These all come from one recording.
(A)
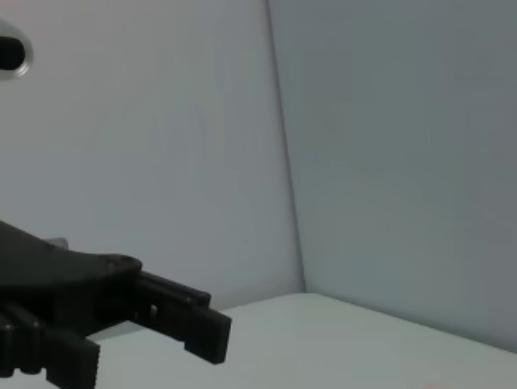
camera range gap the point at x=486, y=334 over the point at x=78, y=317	369 mm
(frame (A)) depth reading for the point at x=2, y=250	412 mm
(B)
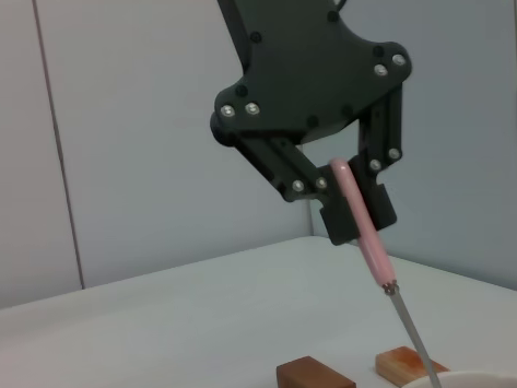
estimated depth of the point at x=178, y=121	888 mm
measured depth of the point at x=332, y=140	897 mm
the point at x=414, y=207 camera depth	775 mm
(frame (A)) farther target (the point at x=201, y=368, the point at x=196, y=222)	The point at x=196, y=222
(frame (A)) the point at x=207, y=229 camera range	945 mm
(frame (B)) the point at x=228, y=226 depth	933 mm
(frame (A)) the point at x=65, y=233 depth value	879 mm
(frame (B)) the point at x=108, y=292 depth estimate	813 mm
